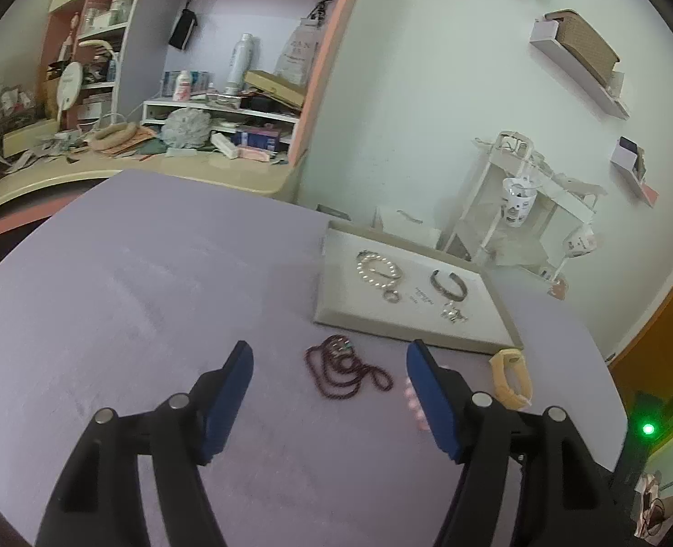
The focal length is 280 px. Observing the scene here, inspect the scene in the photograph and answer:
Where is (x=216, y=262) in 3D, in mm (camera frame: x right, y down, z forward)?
(-142, -13, 310)

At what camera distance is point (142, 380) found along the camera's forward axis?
0.17 meters

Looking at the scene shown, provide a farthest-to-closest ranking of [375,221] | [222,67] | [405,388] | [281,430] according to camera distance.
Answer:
[375,221], [222,67], [405,388], [281,430]

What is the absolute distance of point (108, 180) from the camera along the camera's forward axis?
37.7 cm

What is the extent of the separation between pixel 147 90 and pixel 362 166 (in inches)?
31.29

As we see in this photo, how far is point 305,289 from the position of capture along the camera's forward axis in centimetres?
32.1

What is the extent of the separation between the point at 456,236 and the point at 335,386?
33.43 inches

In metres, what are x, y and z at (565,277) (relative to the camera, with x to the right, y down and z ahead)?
(1.138, 0.014, 1.046)

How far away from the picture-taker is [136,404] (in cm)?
15.8

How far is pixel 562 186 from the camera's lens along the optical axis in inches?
22.05

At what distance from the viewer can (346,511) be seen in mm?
148

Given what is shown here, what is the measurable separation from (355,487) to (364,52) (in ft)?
3.17

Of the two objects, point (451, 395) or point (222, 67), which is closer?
point (451, 395)

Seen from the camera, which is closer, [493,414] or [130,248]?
[493,414]

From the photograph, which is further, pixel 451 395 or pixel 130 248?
pixel 130 248

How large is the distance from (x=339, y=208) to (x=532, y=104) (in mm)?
837

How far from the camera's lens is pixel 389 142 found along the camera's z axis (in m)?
0.83

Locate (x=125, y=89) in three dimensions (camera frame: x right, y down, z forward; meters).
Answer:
(-0.626, -0.555, 0.511)

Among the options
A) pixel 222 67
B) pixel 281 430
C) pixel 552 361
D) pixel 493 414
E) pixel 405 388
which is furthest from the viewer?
pixel 222 67

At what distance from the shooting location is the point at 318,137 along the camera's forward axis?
832mm

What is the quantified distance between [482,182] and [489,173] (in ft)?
0.14

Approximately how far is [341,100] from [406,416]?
85.4 centimetres

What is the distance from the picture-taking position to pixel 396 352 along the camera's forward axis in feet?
0.94
